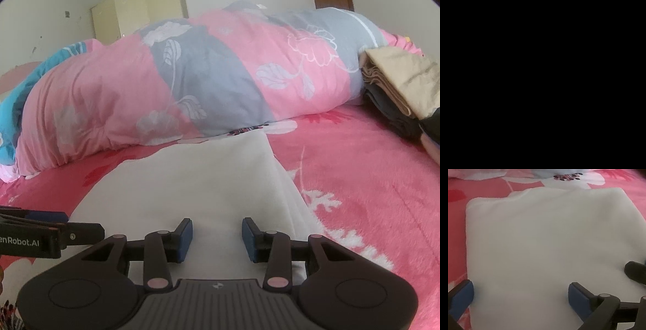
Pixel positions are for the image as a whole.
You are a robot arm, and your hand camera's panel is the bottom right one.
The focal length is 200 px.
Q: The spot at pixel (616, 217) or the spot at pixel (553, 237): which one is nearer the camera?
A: The spot at pixel (553, 237).
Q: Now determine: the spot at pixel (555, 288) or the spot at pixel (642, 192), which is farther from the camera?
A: The spot at pixel (642, 192).
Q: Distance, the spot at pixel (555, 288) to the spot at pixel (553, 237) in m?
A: 0.062 meters.
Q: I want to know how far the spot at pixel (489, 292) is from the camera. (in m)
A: 0.146 meters.
